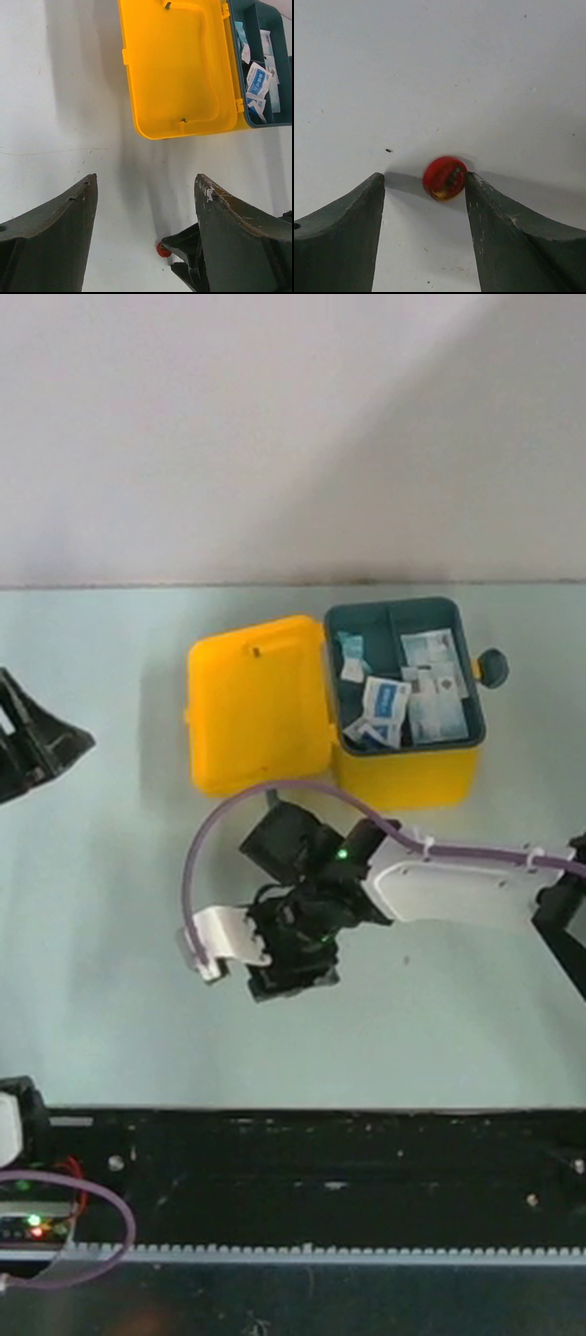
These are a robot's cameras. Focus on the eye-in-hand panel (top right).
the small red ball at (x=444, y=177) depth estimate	15.0cm
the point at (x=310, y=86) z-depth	13.0cm
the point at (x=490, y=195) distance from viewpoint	10.7cm
